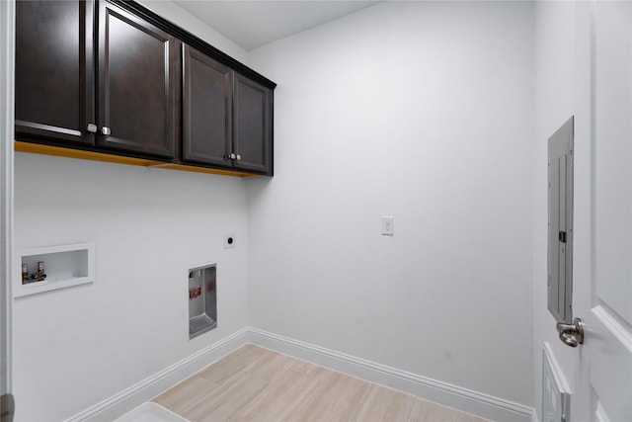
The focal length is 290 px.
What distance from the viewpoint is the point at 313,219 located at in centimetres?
226

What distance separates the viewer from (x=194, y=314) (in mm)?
2264

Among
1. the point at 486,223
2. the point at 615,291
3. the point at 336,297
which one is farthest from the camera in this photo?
the point at 336,297

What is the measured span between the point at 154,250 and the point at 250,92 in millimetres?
1324

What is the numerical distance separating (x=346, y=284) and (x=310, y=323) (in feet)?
1.56

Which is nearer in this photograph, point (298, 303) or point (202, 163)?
point (202, 163)

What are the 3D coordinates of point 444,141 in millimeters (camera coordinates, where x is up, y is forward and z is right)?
(430, 1787, 802)

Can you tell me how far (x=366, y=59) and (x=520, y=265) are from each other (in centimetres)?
164

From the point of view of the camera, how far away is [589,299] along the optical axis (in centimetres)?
66

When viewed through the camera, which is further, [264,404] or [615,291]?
[264,404]

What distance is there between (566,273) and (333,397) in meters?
1.53

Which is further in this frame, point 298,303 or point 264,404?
point 298,303

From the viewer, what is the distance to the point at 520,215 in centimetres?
160

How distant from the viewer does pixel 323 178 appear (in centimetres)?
221

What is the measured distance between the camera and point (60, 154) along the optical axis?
1.41 metres

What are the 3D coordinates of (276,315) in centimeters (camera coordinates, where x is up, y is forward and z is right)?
(-90, 246, -33)

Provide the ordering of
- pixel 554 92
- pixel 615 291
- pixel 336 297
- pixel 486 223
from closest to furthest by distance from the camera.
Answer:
pixel 615 291
pixel 554 92
pixel 486 223
pixel 336 297

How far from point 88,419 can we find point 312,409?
1.22 metres

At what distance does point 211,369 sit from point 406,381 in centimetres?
141

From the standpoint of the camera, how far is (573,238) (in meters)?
0.85

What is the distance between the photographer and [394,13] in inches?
76.4

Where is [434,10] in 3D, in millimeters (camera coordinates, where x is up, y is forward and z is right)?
(1269, 1818, 747)

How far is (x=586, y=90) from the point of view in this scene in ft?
2.27
